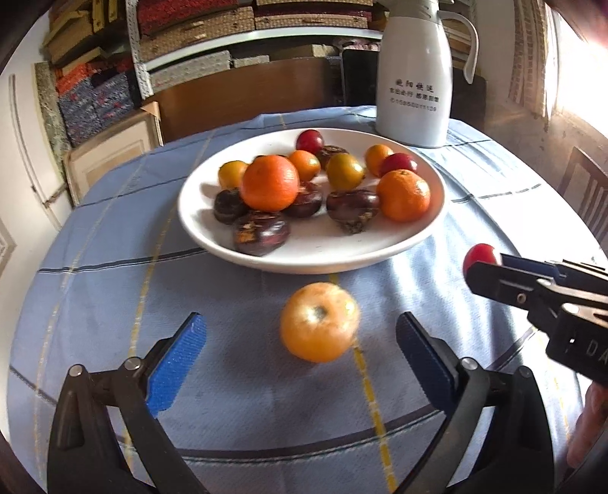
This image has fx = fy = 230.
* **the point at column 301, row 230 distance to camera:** 19.1 cm.
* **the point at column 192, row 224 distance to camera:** 16.7 cm.
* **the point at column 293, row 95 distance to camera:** 90.7 cm.
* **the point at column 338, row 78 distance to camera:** 88.2 cm.
